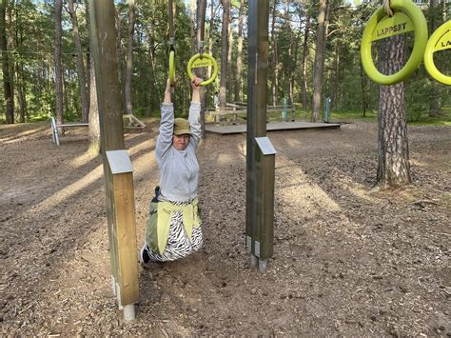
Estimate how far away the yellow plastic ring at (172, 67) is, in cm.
303.0
